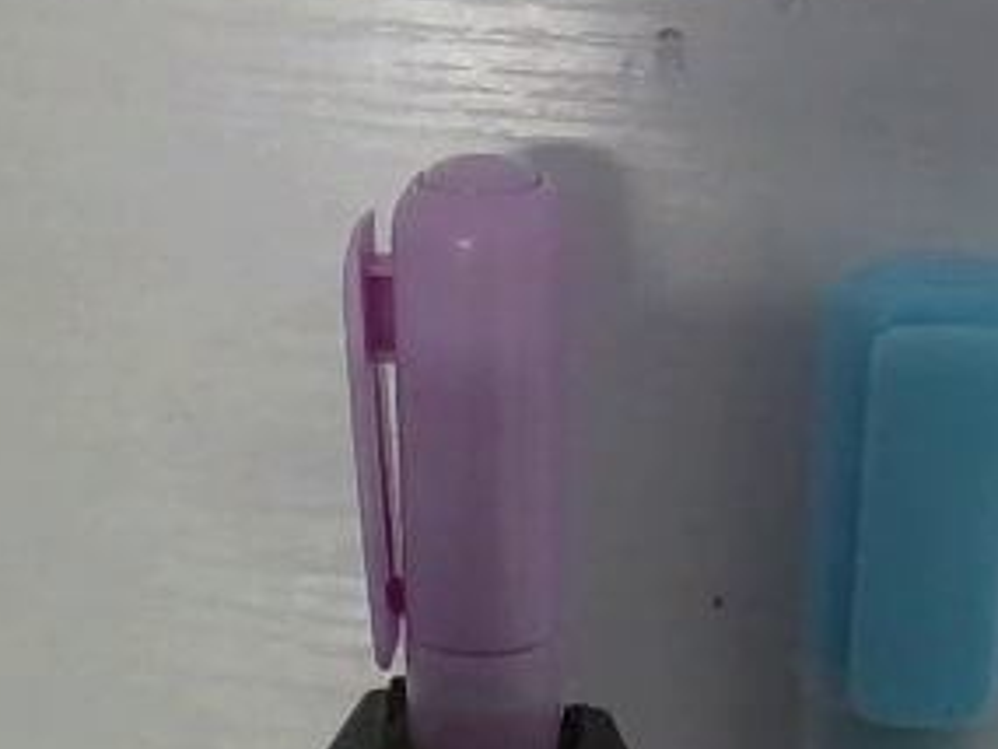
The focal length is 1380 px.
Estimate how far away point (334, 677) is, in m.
0.164
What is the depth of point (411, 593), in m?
0.124
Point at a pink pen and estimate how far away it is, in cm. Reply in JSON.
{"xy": [456, 309], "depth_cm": 11.2}
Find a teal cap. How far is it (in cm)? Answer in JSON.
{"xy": [947, 351], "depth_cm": 12.7}
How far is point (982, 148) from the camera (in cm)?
13.5
